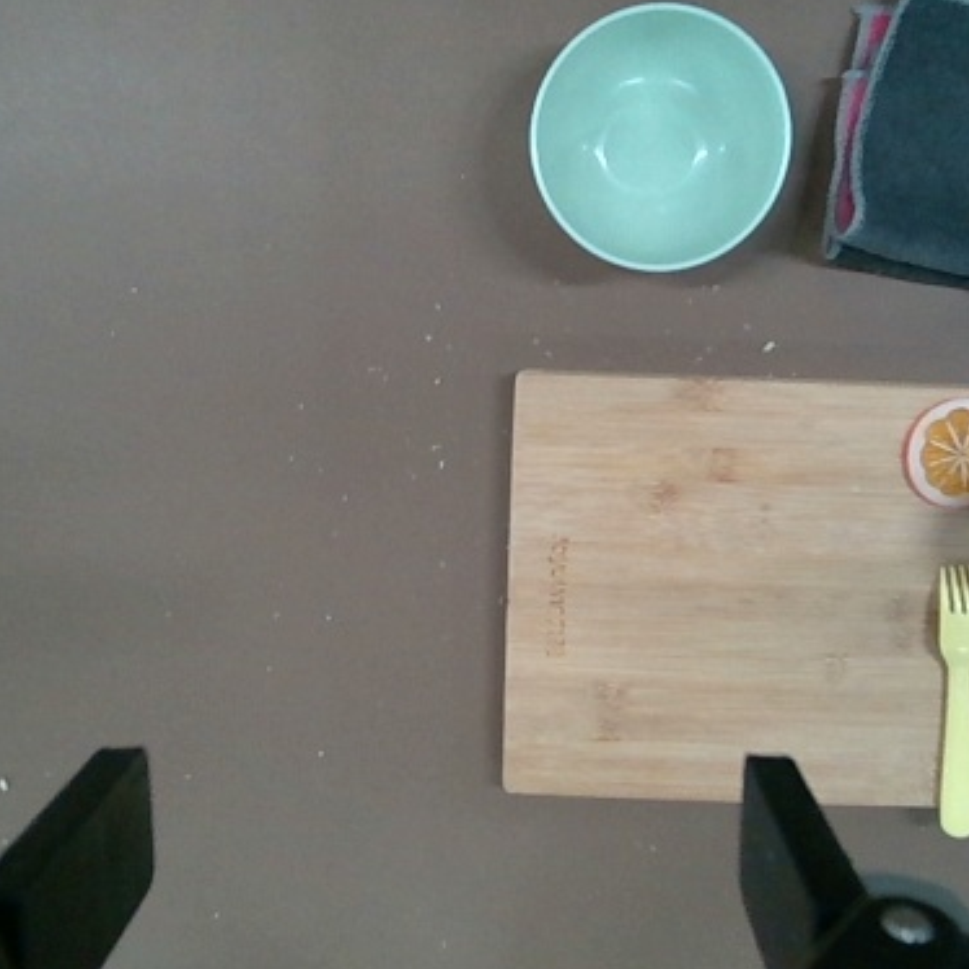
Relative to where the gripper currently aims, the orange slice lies 24.1 cm to the right and 0.4 cm up.
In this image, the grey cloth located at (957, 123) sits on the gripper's right.
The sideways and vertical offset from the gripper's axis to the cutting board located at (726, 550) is 12.3 cm to the right and 5.6 cm down.
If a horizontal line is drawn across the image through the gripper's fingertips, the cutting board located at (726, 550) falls above it.
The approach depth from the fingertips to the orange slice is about 35.3 cm.
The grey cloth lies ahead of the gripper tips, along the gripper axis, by 34.4 cm.
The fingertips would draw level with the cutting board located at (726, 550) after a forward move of 36.6 cm.
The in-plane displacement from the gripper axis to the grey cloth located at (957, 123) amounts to 22.7 cm to the right and 16.3 cm up.
